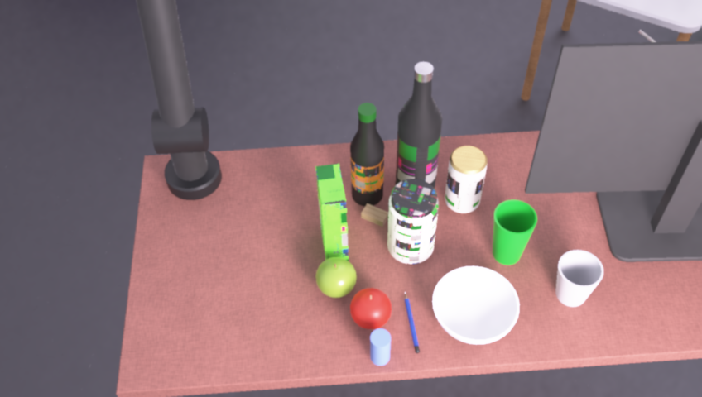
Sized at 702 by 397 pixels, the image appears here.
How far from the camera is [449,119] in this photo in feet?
8.15

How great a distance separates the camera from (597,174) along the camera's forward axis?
4.308ft

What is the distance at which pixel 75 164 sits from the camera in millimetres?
2401

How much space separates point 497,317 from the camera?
1.31 meters

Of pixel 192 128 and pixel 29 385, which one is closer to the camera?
pixel 192 128

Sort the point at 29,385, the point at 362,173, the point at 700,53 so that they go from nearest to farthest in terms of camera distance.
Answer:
1. the point at 700,53
2. the point at 362,173
3. the point at 29,385

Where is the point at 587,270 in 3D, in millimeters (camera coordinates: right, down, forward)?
(398, 121, 1320)

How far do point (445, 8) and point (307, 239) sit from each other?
5.359 ft

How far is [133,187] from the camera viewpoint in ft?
7.68

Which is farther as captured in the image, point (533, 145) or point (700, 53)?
point (533, 145)

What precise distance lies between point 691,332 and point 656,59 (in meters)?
0.48

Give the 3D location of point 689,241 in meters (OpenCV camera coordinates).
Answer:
(0.602, 0.076, 1.396)

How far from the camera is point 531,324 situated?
1.31m

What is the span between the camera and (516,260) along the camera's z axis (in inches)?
54.14

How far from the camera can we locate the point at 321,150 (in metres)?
1.55

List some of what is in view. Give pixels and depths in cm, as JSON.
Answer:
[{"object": "jar", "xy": [412, 221], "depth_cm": 128.4}, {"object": "box", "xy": [332, 211], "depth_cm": 126.7}]

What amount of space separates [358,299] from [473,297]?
8.12 inches

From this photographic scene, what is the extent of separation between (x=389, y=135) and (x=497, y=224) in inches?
46.34
